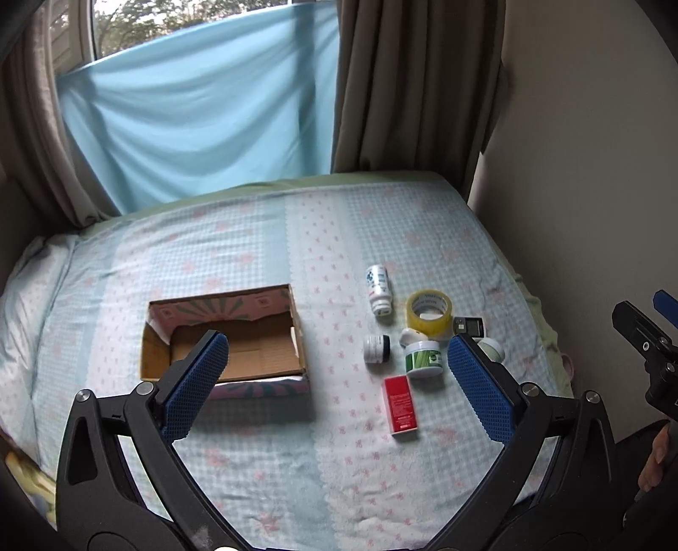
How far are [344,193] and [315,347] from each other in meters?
0.485

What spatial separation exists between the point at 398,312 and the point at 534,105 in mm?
758

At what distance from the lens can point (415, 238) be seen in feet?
2.245

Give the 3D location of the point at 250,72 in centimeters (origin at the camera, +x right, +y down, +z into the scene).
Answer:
(-32.0, -67.4, 72.6)

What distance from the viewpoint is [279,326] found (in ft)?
1.717

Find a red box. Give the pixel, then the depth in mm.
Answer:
[401,404], 393 mm

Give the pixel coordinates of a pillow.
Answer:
(25, 305)

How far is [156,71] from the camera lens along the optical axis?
0.594 metres

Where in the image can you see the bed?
(296, 487)

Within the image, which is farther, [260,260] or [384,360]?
[260,260]

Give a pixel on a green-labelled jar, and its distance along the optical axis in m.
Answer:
[424,360], 0.423 m

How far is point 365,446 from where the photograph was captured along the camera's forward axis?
14.70 inches

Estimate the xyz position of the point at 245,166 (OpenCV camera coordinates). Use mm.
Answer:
(-397, -393, 1009)

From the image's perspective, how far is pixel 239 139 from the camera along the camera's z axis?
3.001 feet

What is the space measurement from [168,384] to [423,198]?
0.827 meters

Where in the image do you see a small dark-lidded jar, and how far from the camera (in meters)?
(376, 349), 0.453 meters

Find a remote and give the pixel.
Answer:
[469, 327]

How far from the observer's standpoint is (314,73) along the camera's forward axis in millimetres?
782

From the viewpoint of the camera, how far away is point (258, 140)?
938 mm

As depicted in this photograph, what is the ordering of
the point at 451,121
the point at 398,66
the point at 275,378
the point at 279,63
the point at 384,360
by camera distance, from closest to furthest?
the point at 275,378, the point at 384,360, the point at 398,66, the point at 279,63, the point at 451,121

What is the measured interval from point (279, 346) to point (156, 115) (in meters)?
0.984

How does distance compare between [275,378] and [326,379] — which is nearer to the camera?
[275,378]

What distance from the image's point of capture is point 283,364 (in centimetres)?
47.1
